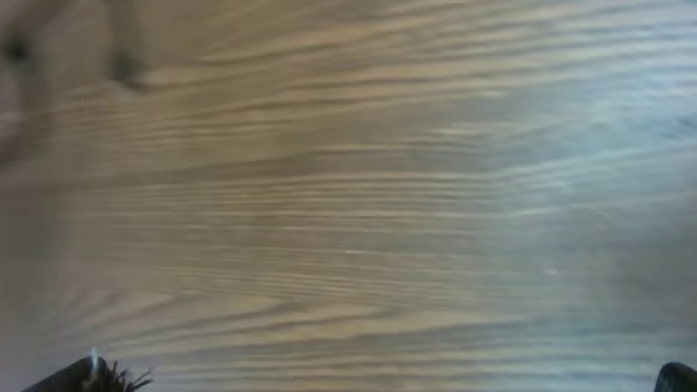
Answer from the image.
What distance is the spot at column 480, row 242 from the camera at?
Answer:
267 mm
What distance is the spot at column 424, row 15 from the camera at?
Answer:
274 mm
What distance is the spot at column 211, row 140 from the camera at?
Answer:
368 mm
